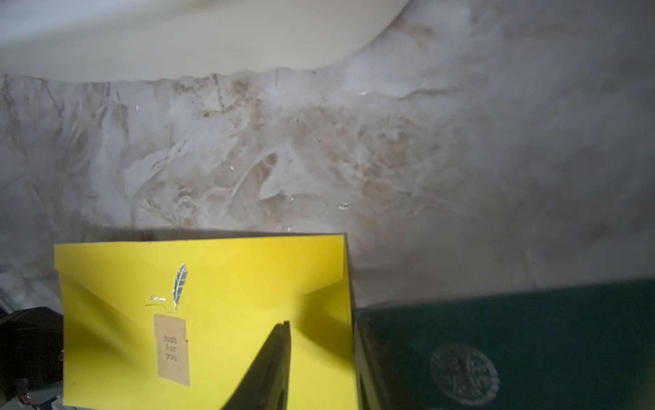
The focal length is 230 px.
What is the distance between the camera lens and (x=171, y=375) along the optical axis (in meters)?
0.14

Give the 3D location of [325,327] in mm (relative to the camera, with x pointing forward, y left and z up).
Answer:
(98, -2, -50)

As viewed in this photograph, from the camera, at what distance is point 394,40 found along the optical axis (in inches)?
2.97

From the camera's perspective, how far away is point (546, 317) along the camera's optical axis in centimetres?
7.0

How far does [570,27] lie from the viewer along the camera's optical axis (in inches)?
2.32

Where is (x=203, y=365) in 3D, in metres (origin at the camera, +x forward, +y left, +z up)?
(0.129, 0.067, -0.085)

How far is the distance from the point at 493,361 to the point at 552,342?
0.02 meters

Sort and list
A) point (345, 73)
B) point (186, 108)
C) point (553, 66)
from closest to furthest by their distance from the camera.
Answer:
point (553, 66) < point (345, 73) < point (186, 108)

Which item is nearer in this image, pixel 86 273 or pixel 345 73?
pixel 345 73

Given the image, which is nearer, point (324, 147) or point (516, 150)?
point (516, 150)

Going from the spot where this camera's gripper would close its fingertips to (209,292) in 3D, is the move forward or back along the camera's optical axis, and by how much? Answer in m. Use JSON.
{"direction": "forward", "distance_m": 0.027}

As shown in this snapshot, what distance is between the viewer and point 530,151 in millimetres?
66

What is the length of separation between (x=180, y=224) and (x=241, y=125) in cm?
7.0

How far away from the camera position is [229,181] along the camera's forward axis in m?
0.11

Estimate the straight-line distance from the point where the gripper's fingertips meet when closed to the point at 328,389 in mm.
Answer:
26

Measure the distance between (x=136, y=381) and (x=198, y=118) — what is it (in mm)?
167

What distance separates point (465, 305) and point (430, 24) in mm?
86

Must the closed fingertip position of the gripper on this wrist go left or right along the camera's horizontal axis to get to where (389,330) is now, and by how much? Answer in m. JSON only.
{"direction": "right", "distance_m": 0.026}

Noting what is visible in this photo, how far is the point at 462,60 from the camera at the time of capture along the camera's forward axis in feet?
0.23

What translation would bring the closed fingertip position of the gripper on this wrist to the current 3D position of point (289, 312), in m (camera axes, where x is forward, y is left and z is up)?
(0.009, 0.016, 0.005)

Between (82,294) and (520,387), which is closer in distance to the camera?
(520,387)

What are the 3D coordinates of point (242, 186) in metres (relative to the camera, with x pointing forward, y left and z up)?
(0.110, 0.038, 0.008)

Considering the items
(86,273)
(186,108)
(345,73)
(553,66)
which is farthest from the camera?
(86,273)

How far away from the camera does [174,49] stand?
0.11 metres

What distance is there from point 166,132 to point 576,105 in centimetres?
16.6

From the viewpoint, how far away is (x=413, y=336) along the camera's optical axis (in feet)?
0.29

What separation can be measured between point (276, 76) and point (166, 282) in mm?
124
